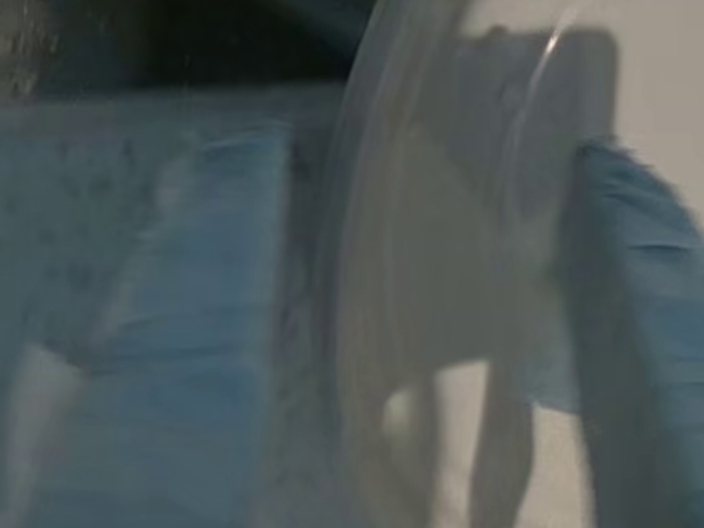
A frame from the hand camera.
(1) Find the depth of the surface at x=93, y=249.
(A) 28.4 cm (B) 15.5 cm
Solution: (B) 15.5 cm
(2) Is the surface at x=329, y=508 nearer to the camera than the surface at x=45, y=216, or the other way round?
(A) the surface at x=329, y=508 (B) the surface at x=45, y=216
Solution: (B) the surface at x=45, y=216
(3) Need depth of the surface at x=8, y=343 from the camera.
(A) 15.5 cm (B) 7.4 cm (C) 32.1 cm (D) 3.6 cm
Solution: (A) 15.5 cm
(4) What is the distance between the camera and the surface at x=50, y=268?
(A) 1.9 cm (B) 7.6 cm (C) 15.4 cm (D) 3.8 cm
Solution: (C) 15.4 cm
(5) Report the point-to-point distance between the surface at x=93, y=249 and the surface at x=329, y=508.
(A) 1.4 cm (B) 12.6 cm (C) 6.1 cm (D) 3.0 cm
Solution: (C) 6.1 cm
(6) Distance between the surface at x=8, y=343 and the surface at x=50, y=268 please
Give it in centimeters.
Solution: 1.3 cm
